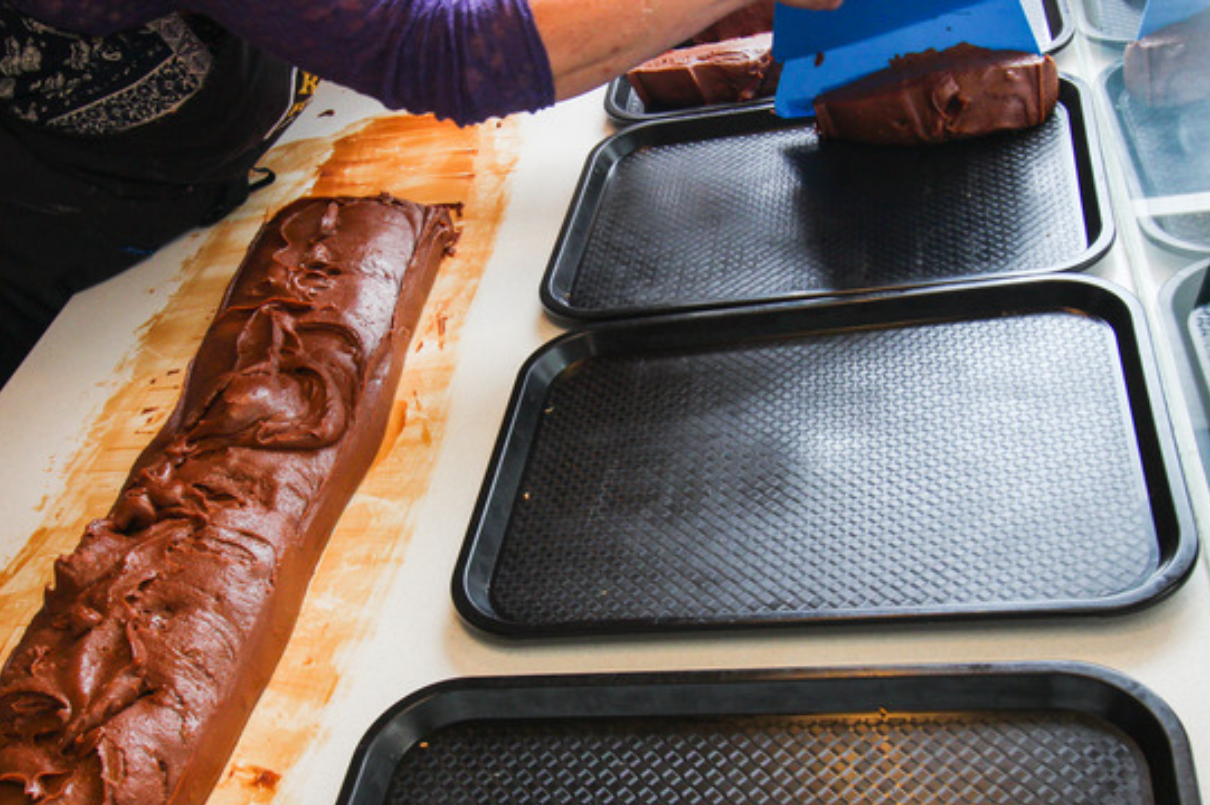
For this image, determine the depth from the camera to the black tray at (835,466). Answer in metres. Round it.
Roughly 0.81 metres.
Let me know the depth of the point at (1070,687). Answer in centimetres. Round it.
Roughly 67 centimetres.
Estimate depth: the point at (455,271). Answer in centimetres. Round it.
Roughly 105 centimetres.
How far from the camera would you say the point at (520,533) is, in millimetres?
Roughly 831 millimetres.
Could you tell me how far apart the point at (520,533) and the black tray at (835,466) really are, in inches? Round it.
Roughly 7 inches.
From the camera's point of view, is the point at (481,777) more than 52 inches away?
No.
